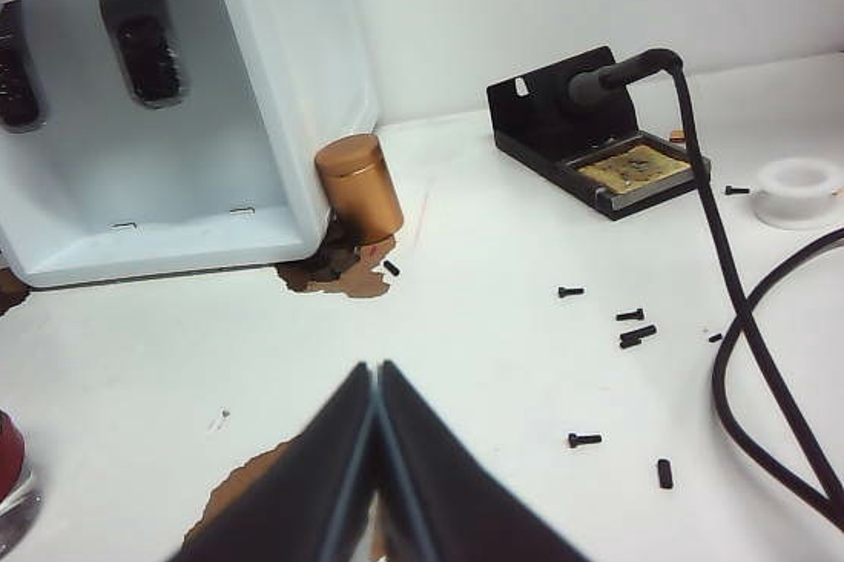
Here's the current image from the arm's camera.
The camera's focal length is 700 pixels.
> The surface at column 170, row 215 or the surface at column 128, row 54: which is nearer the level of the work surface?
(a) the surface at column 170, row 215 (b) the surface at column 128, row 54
a
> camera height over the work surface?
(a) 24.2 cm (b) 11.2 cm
a
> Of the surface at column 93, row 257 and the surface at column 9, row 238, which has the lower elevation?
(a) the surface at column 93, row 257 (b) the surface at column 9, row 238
a
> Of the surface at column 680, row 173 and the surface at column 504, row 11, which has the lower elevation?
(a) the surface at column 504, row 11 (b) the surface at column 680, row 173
b
